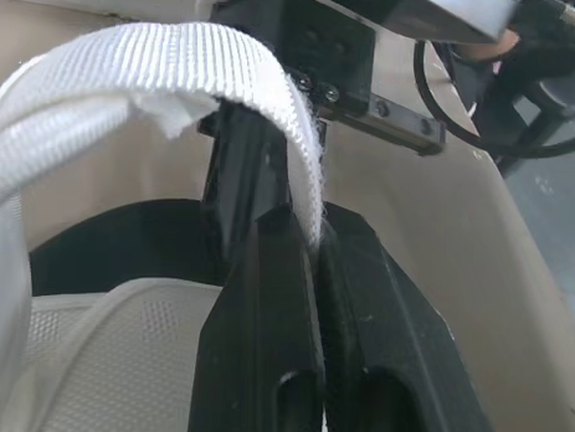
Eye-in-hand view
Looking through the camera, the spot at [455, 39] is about 11.4cm away.
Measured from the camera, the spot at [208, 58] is 7.0cm away.
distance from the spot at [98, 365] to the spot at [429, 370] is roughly 7.1cm
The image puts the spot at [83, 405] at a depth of 9.5cm.
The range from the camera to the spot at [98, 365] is 10.1cm.
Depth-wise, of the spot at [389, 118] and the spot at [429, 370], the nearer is the spot at [429, 370].
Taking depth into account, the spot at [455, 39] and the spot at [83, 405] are 11.2cm apart.
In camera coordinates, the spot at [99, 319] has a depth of 11.2cm.
